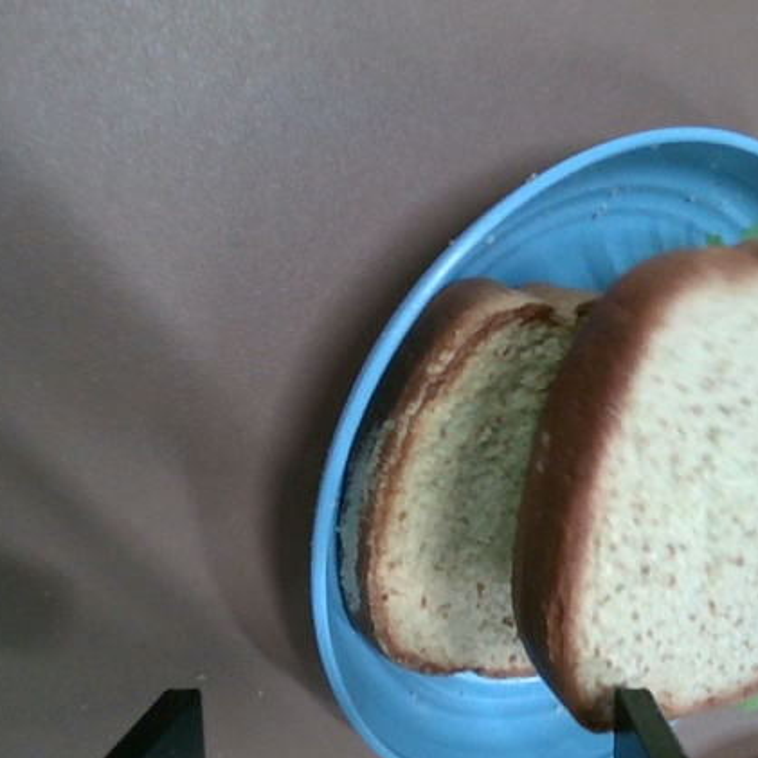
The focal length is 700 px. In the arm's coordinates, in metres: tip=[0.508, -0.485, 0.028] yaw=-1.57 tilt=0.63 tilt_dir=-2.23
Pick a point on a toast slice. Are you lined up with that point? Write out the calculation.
Toast slice: pixel (742, 418)
Going straight down, the gripper lands at: (375, 651)
Offset right in the image ≈ 0.073 m
Offset up in the image ≈ 0.065 m
Image right, in the arm's axes = (cos(yaw), sin(yaw)) = (cos(-1.57), sin(-1.57)) = (0.001, -1.000)
Image up, in the arm's axes = (-sin(yaw), cos(yaw)) = (1.000, 0.001)
Move = offset right × image right + offset up × image up = 0.073 × (0.001, -1.000) + 0.065 × (1.000, 0.001) = (0.065, -0.073) m
Goal = tip + move = (0.508, -0.485) + (0.065, -0.073) = (0.573, -0.558) m
Length of the move = √(0.065² + (-0.073)²) = 0.098 m
Lined up (within 0.02 m)? 0.098 ≥ 0.02, so no
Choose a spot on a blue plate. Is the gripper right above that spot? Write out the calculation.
Blue plate: pixel (638, 197)
Going straight down, the gripper lands at: (375, 651)
Offset right in the image ≈ 0.085 m
Offset up in the image ≈ 0.105 m
Image right, in the arm's axes = (cos(yaw), sin(yaw)) = (cos(-1.57), sin(-1.57)) = (0.001, -1.000)
Image up, in the arm's axes = (-sin(yaw), cos(yaw)) = (1.000, 0.001)
Move = offset right × image right + offset up × image up = 0.085 × (0.001, -1.000) + 0.105 × (1.000, 0.001) = (0.105, -0.085) m
Goal = tip + move = (0.508, -0.485) + (0.105, -0.085) = (0.613, -0.570) m
Length of the move = √(0.105² + (-0.085)²) = 0.135 m
Lined up (within 0.02 m)? 0.135 ≥ 0.02, so no
